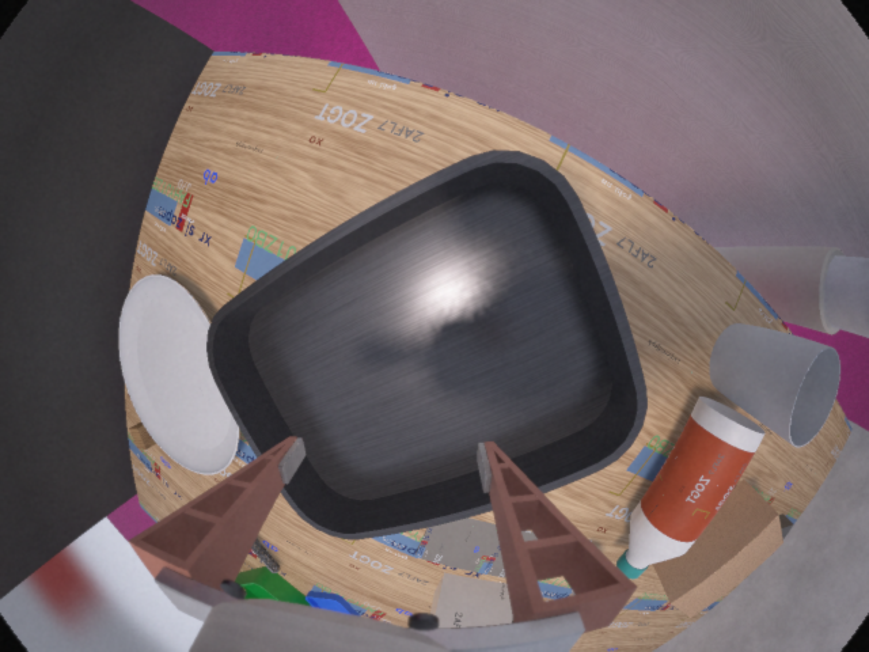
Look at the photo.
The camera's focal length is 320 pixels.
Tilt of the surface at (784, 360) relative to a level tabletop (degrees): 90°
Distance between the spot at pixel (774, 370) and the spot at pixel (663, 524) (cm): 13.8 cm
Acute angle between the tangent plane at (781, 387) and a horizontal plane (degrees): 90°
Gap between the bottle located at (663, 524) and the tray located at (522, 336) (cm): 6.4 cm
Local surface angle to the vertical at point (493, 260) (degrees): 90°
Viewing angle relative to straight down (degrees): 13°
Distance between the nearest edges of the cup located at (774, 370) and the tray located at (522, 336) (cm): 8.8 cm
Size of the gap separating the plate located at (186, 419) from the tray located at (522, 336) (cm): 1.3 cm
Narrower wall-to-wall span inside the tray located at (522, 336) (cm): 18.4 cm
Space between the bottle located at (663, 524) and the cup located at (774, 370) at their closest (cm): 0.6 cm
